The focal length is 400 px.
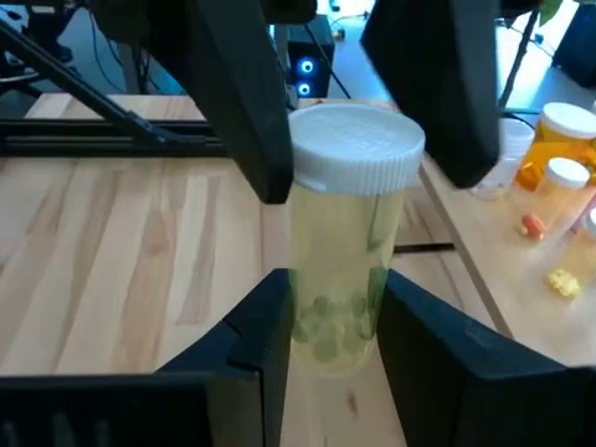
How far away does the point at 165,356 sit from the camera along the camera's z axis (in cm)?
37.2

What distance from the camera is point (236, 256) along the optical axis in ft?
1.523

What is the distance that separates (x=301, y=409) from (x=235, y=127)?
0.330 meters

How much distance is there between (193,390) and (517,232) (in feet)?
1.062

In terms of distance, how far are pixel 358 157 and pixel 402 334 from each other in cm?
4.0

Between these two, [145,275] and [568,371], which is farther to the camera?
[145,275]

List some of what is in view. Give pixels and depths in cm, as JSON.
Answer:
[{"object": "yellow-green bottle", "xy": [345, 236], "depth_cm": 7.4}]

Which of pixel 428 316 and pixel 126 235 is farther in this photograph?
pixel 126 235

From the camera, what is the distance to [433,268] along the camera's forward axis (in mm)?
468

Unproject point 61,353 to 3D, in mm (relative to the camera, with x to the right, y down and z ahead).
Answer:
(-215, 118, 369)

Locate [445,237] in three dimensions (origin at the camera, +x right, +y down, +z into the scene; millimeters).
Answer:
(184, 18, 502)

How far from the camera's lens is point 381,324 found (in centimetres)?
9.5

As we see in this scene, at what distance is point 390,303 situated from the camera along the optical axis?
0.290 ft

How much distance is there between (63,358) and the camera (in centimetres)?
36.6

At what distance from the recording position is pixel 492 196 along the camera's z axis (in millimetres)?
325

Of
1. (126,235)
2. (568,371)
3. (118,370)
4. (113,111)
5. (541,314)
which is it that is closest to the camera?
(568,371)

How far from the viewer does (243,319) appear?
2.98 inches

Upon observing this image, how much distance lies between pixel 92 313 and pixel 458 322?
1.334 ft
